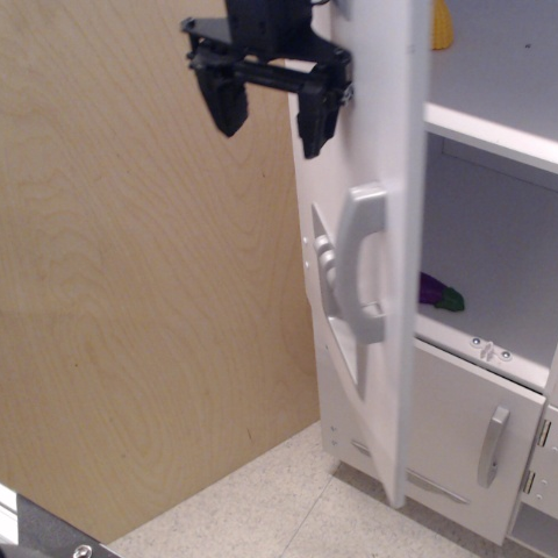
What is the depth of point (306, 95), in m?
0.386
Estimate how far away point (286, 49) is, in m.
0.381
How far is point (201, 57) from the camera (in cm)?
40.4
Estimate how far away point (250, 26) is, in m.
0.371
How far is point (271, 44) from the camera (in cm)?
37.5
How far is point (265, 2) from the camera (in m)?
0.357
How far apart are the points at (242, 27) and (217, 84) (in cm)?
4.5
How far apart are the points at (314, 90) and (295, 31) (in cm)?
3.7
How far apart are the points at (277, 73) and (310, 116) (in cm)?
3.2
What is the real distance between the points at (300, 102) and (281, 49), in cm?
3.0
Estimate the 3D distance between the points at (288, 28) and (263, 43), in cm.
1.8
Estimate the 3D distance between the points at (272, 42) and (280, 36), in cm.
0.6
